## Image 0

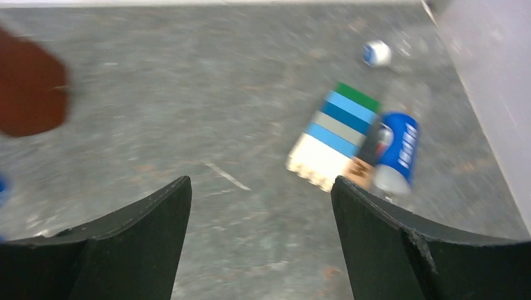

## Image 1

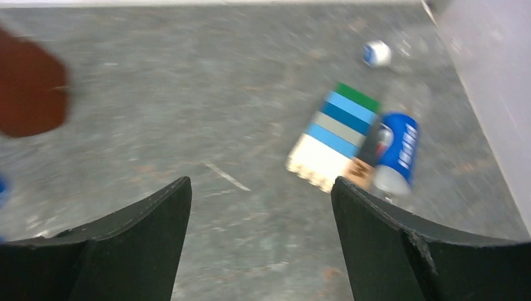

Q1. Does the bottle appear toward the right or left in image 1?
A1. right

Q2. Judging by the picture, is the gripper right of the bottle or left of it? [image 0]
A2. left

